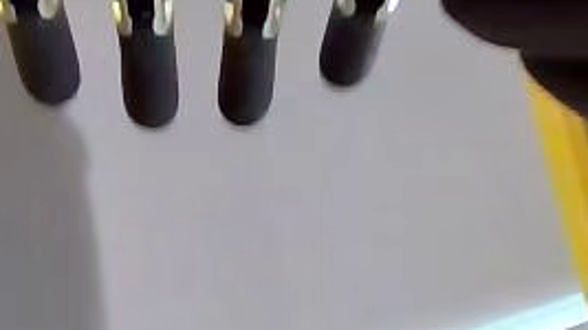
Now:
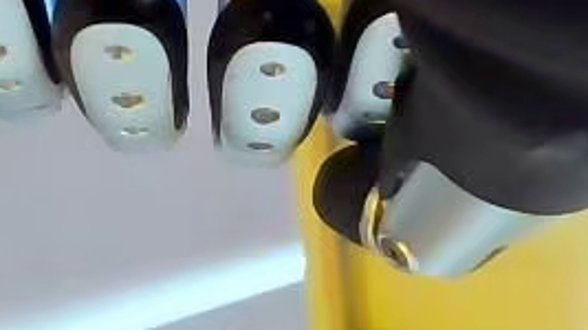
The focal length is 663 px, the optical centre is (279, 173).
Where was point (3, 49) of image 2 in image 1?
moved
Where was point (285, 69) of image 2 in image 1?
moved
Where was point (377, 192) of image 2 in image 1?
on the gripper
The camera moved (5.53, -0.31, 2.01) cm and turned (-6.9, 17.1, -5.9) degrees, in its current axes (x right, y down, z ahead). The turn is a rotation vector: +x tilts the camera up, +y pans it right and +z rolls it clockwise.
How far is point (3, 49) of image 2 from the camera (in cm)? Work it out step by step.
In image 1: it moved, so can't triangulate
Depth by eye ≈ 10.1 cm
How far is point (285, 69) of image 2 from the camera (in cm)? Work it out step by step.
In image 1: it moved, so can't triangulate
Depth by eye ≈ 10.5 cm
